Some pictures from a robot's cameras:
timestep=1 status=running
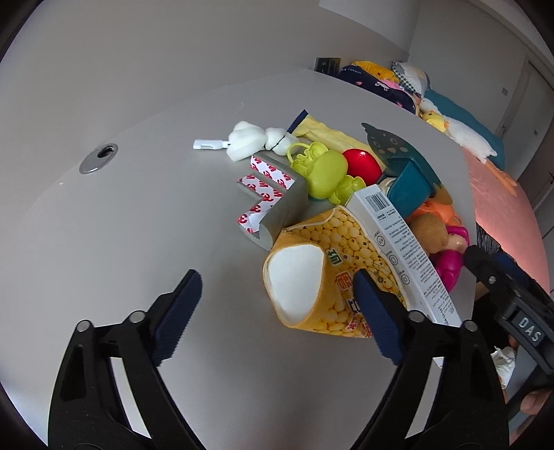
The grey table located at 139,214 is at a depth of 16.0 centimetres.
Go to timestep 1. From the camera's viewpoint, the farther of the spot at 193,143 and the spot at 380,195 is the spot at 193,143.
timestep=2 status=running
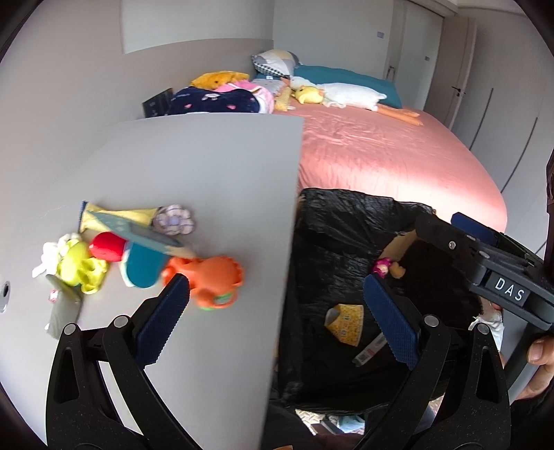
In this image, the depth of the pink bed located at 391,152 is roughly 96.5 centimetres.
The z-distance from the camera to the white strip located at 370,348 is 36.4 centimetres.
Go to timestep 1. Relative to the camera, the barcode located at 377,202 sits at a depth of 15.0 centimetres.
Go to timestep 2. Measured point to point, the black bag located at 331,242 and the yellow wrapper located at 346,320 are 18.0 centimetres apart.
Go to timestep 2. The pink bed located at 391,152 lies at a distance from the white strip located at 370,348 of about 95.2 centimetres.
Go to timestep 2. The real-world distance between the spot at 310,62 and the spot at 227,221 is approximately 296.2 centimetres.
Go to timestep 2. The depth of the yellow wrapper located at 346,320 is 41.9 centimetres.
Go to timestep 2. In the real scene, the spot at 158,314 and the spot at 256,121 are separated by 43.0 centimetres, point to point.
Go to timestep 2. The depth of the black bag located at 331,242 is 47.3 centimetres.
